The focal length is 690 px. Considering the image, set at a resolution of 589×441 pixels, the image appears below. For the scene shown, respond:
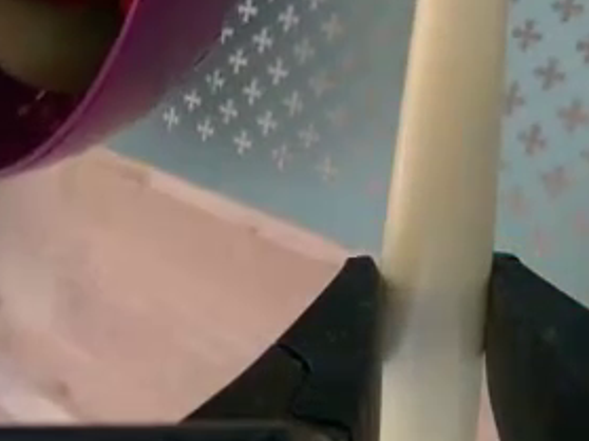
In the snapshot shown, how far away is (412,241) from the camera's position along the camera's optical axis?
9.8 centimetres

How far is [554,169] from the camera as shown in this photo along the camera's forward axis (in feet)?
0.52

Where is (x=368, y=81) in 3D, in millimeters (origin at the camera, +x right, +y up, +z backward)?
(21, 39, -186)

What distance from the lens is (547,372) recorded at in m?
0.07

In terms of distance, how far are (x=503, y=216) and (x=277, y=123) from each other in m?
0.08

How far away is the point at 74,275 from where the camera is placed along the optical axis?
53.0cm

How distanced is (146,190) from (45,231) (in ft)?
0.39

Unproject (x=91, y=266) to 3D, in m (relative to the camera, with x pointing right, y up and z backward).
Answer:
(-0.146, -0.033, -0.517)

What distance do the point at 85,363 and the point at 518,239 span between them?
17.06 inches

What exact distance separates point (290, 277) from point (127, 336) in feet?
0.51

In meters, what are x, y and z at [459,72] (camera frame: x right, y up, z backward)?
(0.022, 0.020, -0.090)

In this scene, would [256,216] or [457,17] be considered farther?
[256,216]

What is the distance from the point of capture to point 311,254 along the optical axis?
397 mm

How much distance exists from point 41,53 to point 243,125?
63 mm

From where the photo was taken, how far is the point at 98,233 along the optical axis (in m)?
0.51

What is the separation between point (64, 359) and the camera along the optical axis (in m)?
0.55

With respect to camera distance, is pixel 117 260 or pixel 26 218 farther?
pixel 26 218

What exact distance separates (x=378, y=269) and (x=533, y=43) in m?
0.09

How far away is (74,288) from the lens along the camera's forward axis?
0.53m

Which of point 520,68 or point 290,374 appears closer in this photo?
point 290,374

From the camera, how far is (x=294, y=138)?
0.20 m

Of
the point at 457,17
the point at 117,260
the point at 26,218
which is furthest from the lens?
the point at 26,218

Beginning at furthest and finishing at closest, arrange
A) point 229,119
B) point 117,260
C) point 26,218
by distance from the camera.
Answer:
point 26,218 > point 117,260 > point 229,119
